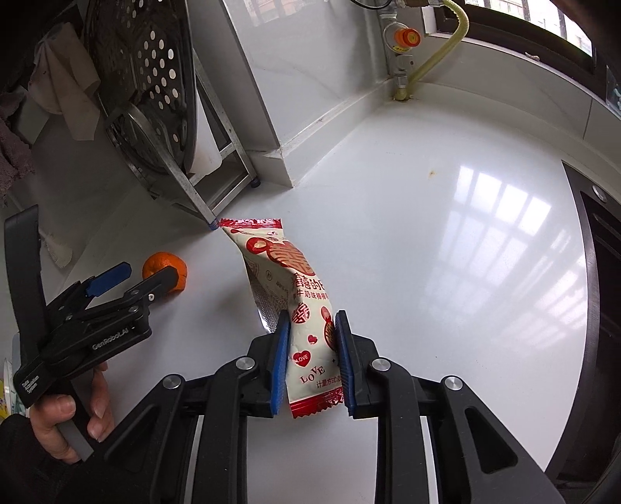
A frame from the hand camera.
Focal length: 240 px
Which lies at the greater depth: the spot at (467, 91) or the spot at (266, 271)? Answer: spot at (467, 91)
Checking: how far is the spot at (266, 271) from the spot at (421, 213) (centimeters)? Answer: 14.5
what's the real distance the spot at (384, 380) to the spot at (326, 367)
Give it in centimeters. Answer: 3.2
